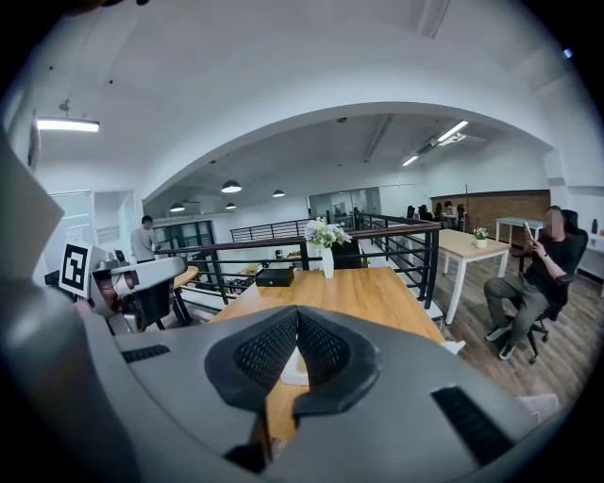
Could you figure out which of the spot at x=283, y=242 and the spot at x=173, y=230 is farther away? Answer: the spot at x=173, y=230
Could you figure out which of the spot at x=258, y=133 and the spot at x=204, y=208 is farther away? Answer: the spot at x=204, y=208
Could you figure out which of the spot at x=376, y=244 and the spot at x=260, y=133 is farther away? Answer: the spot at x=376, y=244
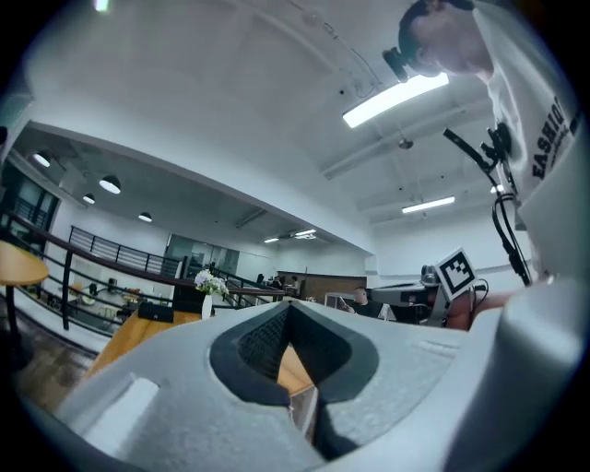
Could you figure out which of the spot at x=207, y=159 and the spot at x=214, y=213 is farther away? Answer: the spot at x=214, y=213
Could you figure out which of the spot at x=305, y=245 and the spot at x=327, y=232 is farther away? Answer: the spot at x=305, y=245
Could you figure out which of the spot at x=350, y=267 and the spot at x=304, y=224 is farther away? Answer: the spot at x=350, y=267
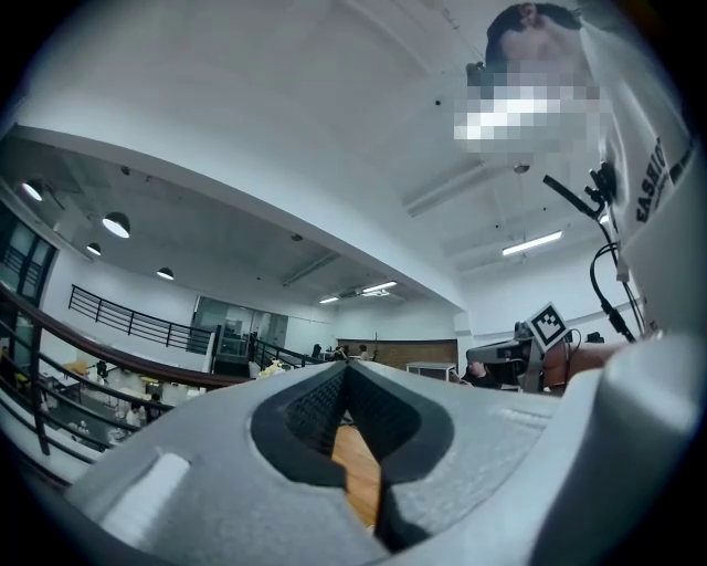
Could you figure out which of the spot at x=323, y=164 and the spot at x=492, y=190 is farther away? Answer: the spot at x=492, y=190
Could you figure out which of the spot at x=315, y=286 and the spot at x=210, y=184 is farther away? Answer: the spot at x=315, y=286
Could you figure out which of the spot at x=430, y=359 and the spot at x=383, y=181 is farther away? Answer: the spot at x=430, y=359
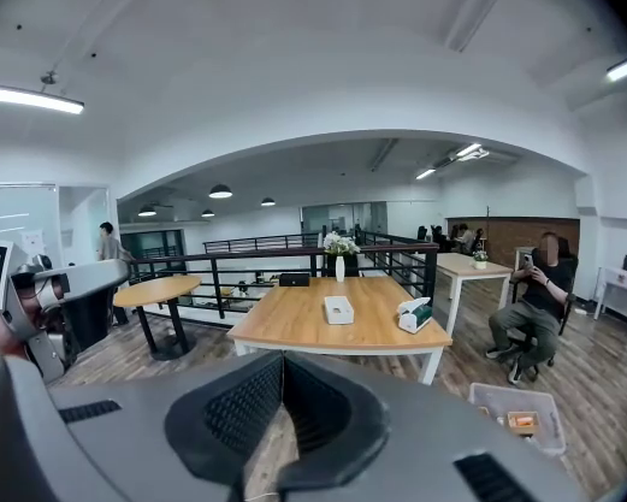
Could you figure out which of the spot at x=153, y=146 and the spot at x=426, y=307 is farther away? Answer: the spot at x=153, y=146
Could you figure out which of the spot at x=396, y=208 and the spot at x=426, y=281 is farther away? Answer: the spot at x=396, y=208
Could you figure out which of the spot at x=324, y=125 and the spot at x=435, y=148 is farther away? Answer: the spot at x=435, y=148
